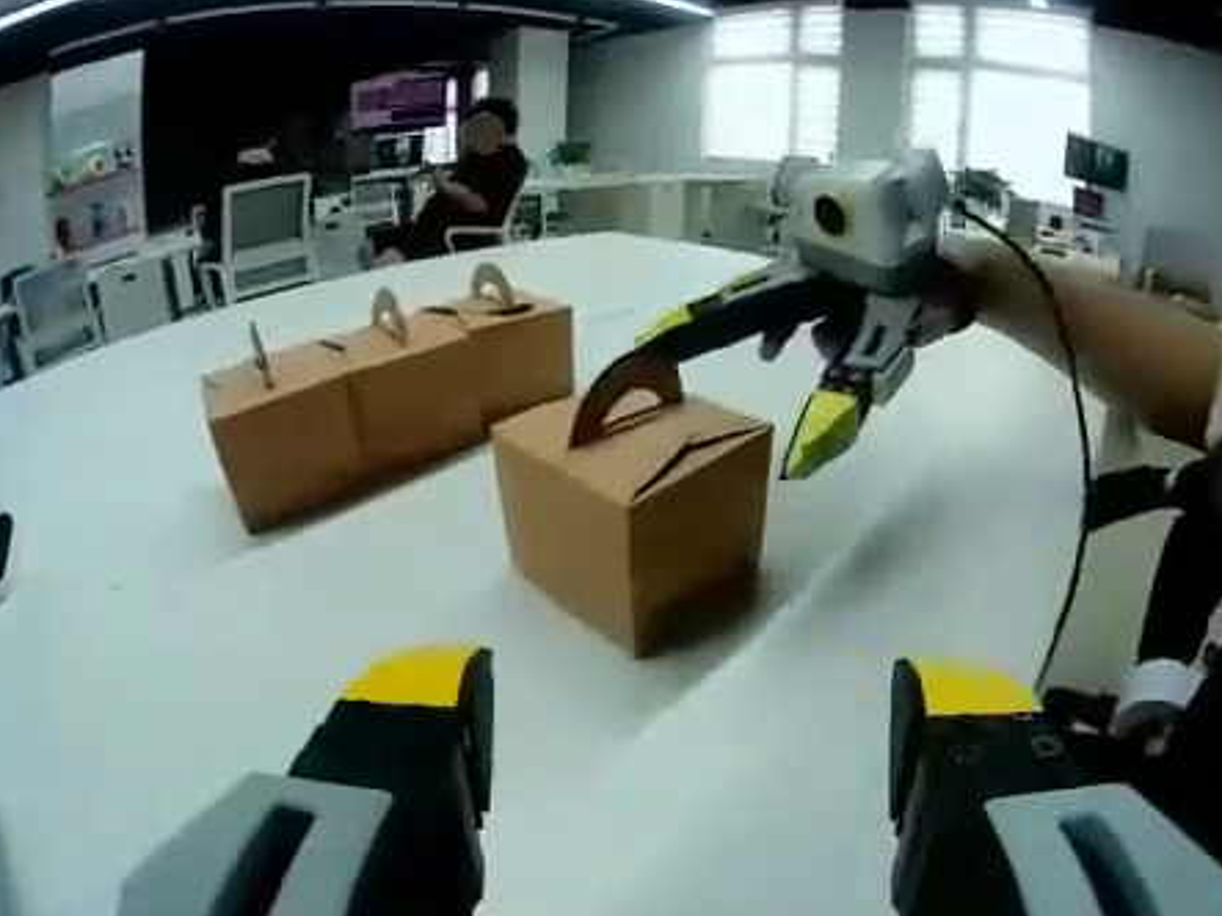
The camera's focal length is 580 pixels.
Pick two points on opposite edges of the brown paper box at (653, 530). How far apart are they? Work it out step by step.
Physical span: about 10.7 cm
Endpoints: (617, 409), (683, 631)
Span in pixels = sqrt((683 - 617)^2 + (631 - 409)^2) = 232 px
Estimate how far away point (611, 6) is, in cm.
472.7
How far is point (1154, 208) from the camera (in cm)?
305.2
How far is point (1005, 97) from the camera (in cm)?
357.6
